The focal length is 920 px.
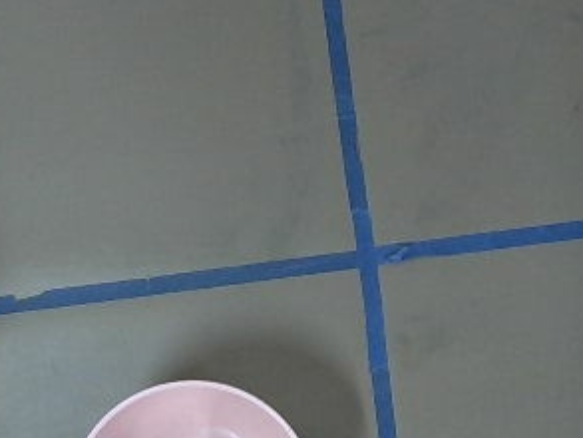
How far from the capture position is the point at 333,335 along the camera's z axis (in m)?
0.50

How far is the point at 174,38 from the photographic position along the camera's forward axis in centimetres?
49.9

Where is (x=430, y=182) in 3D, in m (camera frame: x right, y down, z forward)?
(0.075, -0.020, 0.496)

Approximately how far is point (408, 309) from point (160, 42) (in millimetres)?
195

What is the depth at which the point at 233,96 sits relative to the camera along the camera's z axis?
49.9 cm

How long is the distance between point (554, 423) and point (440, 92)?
0.19m

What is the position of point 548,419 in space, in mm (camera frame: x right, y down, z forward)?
(140, 110, 495)

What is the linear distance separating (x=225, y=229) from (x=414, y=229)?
102mm

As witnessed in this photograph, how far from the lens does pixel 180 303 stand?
503mm

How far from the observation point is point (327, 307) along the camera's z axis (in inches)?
19.66

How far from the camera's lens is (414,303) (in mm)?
497

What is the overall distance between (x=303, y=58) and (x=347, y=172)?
6.5 cm

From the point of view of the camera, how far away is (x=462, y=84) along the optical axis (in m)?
0.49

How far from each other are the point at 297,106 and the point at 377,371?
14.9 cm

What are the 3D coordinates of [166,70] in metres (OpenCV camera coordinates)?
(-0.066, -0.079, 0.500)

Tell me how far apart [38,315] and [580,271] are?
11.53 inches

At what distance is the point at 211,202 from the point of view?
500mm

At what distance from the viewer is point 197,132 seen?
0.50 m
